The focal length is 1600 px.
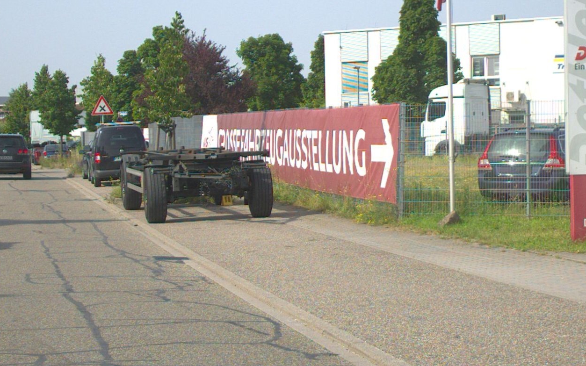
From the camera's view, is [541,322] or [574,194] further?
[574,194]

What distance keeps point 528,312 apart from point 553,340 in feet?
5.89

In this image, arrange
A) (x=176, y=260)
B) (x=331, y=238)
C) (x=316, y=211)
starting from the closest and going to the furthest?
(x=176, y=260)
(x=331, y=238)
(x=316, y=211)

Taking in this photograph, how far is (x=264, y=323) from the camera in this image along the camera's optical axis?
1459cm

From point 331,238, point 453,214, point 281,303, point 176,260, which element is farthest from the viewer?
point 453,214

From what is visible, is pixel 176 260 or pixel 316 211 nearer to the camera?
pixel 176 260

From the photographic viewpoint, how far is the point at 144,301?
16556 mm

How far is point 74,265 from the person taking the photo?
2124 cm

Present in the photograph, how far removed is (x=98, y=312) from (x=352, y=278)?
376 centimetres

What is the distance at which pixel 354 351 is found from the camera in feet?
41.4

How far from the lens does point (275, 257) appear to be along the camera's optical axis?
2166 centimetres

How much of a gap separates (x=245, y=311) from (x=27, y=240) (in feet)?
36.0

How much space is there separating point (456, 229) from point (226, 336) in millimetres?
11498

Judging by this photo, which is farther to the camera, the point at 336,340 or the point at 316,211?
the point at 316,211

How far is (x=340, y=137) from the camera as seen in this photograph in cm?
3225

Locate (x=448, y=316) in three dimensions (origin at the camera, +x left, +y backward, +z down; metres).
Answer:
(-1.38, -14.14, 1.17)

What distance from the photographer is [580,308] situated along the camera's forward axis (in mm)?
14214

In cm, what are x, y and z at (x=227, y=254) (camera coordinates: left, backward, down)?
(92, -2254, 101)

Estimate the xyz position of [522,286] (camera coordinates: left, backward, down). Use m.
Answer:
(-2.34, -16.37, 1.05)

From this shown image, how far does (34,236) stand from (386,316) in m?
13.8

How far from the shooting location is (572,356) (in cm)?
1132

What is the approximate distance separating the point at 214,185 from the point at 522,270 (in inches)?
551

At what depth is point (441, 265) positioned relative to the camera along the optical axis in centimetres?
1924
